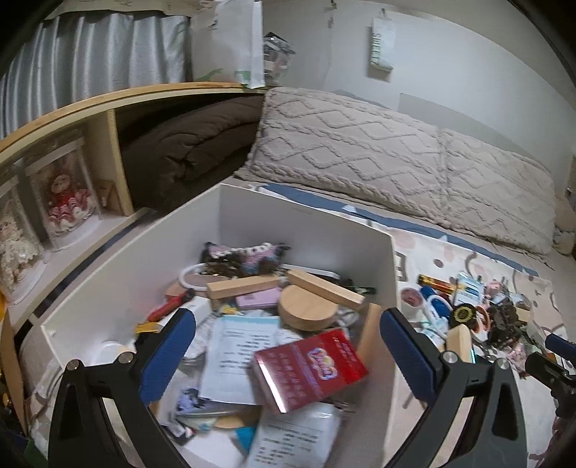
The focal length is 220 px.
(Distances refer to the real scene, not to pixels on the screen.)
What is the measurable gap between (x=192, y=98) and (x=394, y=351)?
764 millimetres

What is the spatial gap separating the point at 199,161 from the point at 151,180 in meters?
0.127

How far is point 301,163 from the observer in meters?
0.614

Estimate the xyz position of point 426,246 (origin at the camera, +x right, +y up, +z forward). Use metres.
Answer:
(0.302, 0.003, 0.408)

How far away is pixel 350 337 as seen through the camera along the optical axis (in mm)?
214

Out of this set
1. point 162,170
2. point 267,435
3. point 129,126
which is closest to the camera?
point 267,435

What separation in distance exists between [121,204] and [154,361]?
1.571ft

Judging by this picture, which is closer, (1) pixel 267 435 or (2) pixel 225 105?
(1) pixel 267 435

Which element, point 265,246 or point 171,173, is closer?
point 265,246

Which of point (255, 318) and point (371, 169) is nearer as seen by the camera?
point (255, 318)

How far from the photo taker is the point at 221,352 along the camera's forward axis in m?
0.173

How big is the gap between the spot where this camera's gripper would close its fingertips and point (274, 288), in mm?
155

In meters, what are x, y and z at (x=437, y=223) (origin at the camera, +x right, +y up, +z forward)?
(0.461, 0.073, 0.553)

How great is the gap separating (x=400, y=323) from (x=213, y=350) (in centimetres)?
15.6

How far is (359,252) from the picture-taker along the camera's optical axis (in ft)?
0.966

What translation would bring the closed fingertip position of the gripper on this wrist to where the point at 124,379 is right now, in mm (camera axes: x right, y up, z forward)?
(-55, -11, -80)

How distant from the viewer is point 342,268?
31.6 centimetres

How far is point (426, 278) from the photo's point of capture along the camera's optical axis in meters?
0.345

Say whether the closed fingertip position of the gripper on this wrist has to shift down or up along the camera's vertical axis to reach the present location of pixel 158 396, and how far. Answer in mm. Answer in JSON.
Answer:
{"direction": "down", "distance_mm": 22}

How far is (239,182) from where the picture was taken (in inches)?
24.53

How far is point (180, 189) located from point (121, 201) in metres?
0.144

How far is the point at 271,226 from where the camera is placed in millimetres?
320

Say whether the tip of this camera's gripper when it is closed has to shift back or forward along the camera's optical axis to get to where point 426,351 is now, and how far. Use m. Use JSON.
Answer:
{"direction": "back", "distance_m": 0.064}

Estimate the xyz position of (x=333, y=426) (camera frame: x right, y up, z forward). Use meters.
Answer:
(0.038, -0.142, 0.131)

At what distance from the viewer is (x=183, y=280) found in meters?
0.263

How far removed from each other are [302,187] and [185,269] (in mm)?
442

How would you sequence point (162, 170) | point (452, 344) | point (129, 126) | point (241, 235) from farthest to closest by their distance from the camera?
1. point (129, 126)
2. point (162, 170)
3. point (241, 235)
4. point (452, 344)
